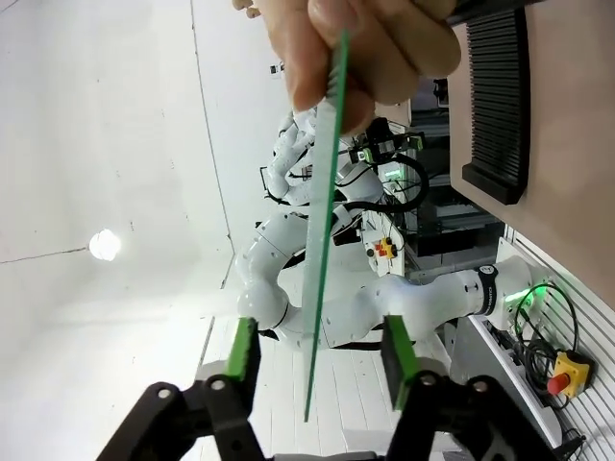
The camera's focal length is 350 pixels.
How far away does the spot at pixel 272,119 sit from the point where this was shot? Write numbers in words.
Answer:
Four hundred eighty-one centimetres
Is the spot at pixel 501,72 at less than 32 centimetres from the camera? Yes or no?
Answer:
No
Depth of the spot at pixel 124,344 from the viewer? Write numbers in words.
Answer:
Three hundred fifty-five centimetres
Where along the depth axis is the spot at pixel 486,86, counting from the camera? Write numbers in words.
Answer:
Fifty-seven centimetres
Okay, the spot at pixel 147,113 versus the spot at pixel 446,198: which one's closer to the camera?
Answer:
The spot at pixel 446,198
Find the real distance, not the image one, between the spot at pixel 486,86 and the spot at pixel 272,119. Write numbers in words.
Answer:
Four hundred fifty-six centimetres
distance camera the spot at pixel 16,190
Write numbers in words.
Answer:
Three hundred seventy-three centimetres
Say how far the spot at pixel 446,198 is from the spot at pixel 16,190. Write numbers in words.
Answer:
Five hundred forty-five centimetres
